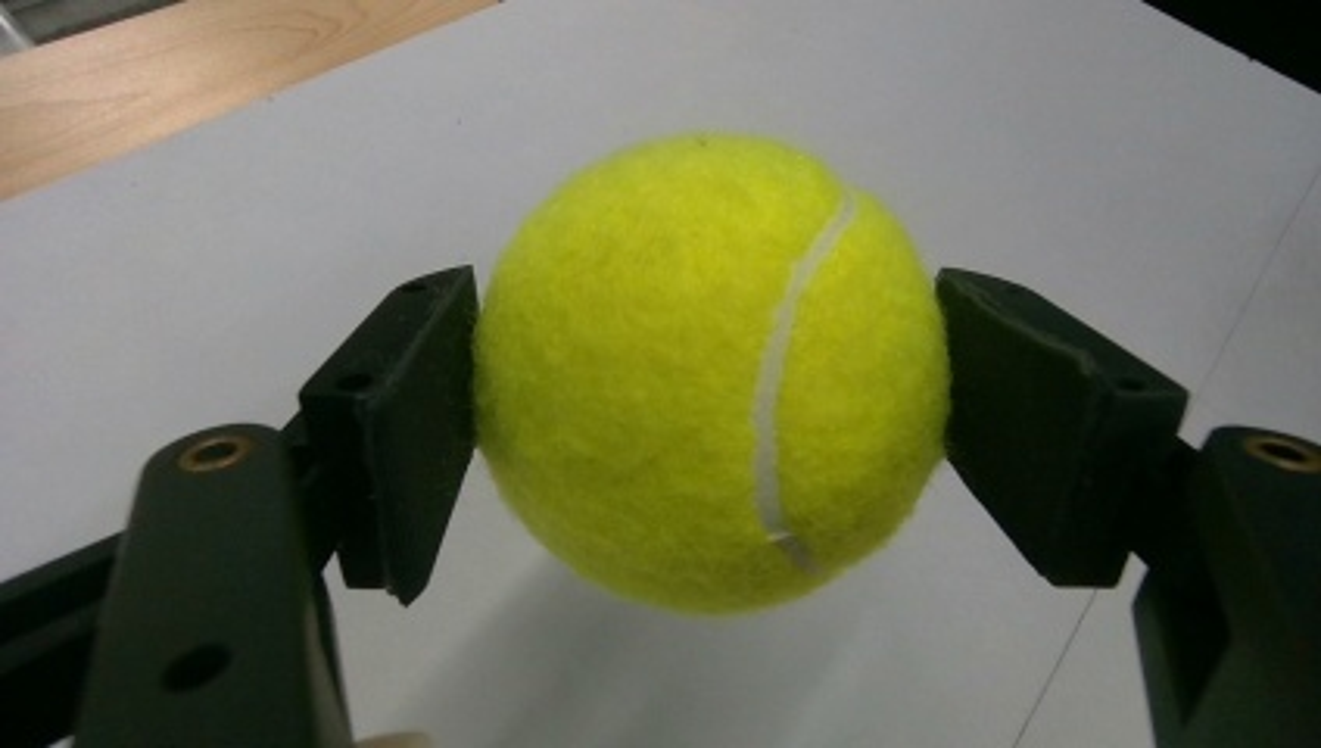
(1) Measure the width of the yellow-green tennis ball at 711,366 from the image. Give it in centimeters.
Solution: I'd say 6.7 cm.
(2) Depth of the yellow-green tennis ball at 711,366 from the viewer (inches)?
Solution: The camera is 3.2 in from the yellow-green tennis ball at 711,366.
